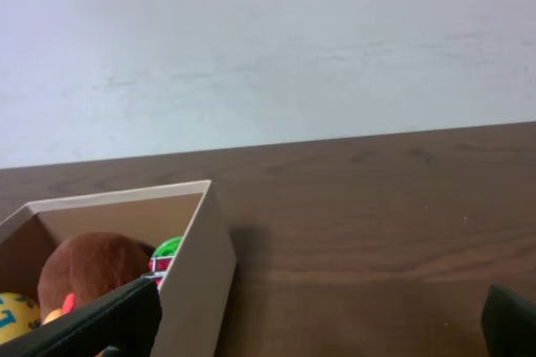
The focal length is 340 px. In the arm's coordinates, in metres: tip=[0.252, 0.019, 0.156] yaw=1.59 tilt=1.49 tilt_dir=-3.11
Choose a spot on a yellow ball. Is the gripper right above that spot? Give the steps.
Yellow ball: at (11, 309)
Spot straight below the gripper: below the picture
Offset right in the picture: about -0.231 m
Offset up in the picture: about 0.094 m
Picture right, in the arm's axes = (cos(yaw), sin(yaw)) = (cos(1.59), sin(1.59)) = (-0.019, 1.000)
Picture up, in the arm's axes = (-sin(yaw), cos(yaw)) = (-1.000, -0.019)
Move = offset right * picture right + offset up * picture up = -0.231 * (-0.019, 1.000) + 0.094 * (-1.000, -0.019) = (-0.090, -0.233) m
Goal = tip + move = (0.252, 0.019) + (-0.090, -0.233) = (0.162, -0.214) m
Length of the move = sqrt((-0.090)^2 + (-0.233)^2) = 0.250 m
Lined up (within 0.02 m)? 0.250 >= 0.02, so no
